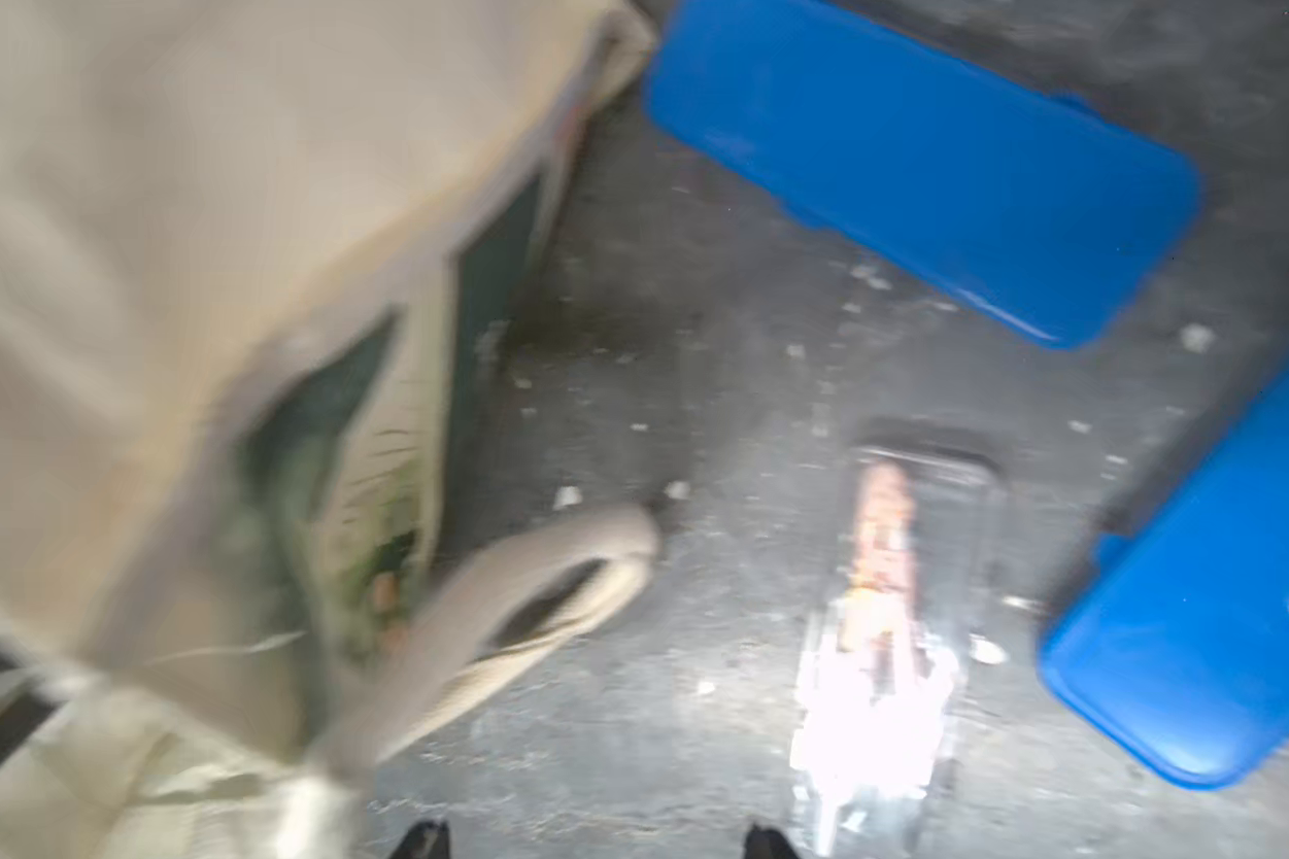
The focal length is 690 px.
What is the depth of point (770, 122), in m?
0.219
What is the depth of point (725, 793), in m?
0.268
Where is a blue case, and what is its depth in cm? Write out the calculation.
Position in the image: (1026, 206)
Edge pixels: (665, 41), (1150, 267)
Size in pixels = sqrt((1150 - 665)**2 + (267 - 41)**2) = 535 px
Real size ~ 15.7 cm
Depth = focal length * real size / size in pixels = 690 * 15.7 / 535 = 20.2 cm
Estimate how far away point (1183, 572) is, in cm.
17.6
